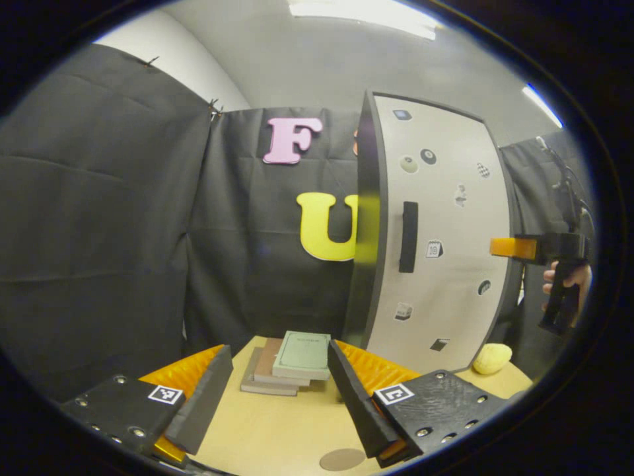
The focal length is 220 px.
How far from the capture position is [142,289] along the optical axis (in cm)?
58.6

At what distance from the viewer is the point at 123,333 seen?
18.14 inches

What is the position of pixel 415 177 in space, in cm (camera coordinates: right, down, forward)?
(20.1, -13.5, 37.7)

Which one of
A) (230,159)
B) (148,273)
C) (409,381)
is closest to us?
(409,381)

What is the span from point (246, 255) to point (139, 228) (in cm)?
48.7

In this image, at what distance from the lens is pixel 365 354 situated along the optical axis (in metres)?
0.122

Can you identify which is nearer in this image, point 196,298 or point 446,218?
point 446,218

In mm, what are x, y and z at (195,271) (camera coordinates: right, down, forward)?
(-546, 174, 833)

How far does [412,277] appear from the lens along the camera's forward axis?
1.260 feet

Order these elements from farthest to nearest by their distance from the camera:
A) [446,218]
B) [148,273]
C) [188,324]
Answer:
[188,324], [148,273], [446,218]

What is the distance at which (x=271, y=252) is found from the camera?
2.965 feet

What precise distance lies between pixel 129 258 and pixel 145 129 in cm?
63.6

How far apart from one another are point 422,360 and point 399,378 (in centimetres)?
44.6

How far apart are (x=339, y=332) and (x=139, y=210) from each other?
104.7 cm

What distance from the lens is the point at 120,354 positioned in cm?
41.2

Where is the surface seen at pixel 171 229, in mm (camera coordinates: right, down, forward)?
(-623, -44, 753)

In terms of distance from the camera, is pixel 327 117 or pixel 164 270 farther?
pixel 327 117

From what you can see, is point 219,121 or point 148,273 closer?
point 148,273

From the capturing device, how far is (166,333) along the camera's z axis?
2.137 feet

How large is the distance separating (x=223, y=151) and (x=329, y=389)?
131.5 centimetres

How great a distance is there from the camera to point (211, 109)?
998 millimetres

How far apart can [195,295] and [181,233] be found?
33.5cm

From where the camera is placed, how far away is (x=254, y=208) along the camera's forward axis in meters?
0.932
